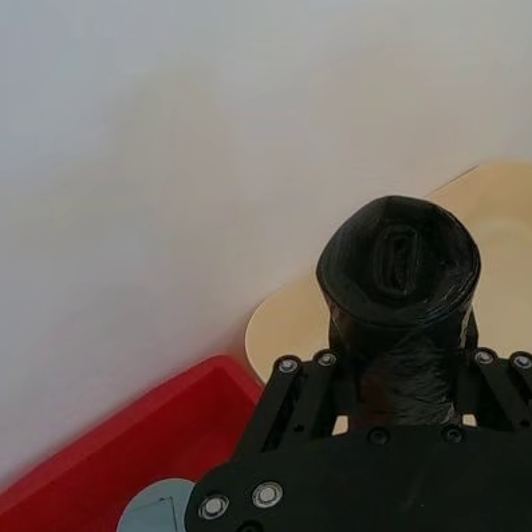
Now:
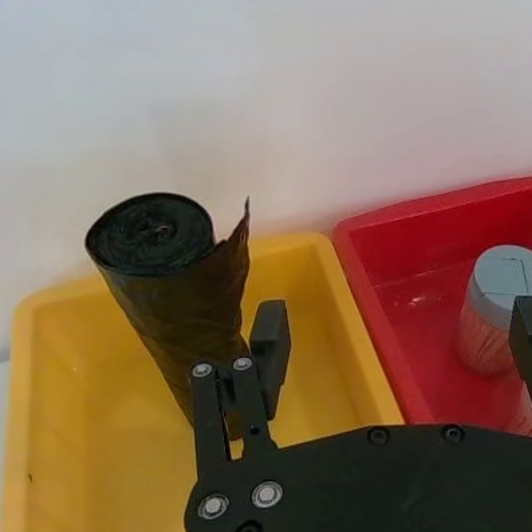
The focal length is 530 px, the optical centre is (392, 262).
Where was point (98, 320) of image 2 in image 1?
out of view
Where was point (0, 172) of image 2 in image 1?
out of view
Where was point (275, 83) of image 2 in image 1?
out of view
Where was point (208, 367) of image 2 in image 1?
on the gripper
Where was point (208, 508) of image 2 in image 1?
on the gripper
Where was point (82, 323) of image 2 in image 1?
out of view
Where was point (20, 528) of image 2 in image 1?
out of view
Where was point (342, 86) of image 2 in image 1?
out of view
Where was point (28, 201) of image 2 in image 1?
out of view
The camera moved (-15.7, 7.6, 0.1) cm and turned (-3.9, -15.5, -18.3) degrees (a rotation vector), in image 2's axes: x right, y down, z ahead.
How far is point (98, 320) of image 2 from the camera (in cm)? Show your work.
Match in image 1: out of view, so can't triangulate
Estimated depth ~ 32.4 cm
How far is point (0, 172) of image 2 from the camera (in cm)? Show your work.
Match in image 1: out of view, so can't triangulate
Estimated depth ~ 25.2 cm
